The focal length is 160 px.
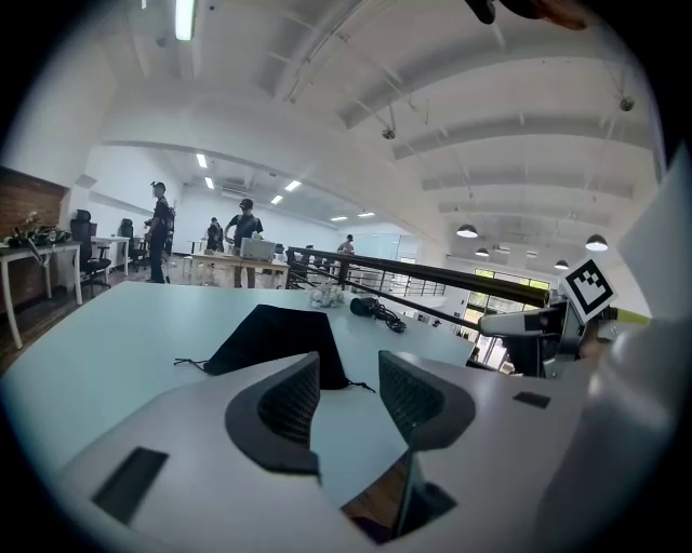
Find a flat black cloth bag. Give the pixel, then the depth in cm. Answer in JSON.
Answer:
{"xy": [270, 337], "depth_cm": 35.0}

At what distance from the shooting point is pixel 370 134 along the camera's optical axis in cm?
270.1

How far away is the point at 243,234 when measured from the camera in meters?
2.28

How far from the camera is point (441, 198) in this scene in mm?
4472

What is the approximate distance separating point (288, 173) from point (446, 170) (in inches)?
146.52

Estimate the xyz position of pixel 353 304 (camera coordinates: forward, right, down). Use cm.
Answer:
(66.0, 2.5, 11.7)

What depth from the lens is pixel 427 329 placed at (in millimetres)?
618

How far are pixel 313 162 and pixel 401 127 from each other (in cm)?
192.2

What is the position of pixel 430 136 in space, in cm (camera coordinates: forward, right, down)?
(247.8, 169.2, -280.8)

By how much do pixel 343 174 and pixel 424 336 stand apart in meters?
3.14

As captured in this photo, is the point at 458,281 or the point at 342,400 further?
the point at 458,281

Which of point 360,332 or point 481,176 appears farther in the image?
point 481,176

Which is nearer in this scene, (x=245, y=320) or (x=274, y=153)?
(x=245, y=320)

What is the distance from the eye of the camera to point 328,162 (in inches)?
100.96

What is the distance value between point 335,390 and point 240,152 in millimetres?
2806

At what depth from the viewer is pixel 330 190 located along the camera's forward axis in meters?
2.74

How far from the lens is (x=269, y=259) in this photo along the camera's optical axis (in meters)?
2.05

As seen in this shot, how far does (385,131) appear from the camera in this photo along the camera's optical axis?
1837 millimetres

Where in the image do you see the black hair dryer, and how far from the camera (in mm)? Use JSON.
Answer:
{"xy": [368, 307], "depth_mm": 636}
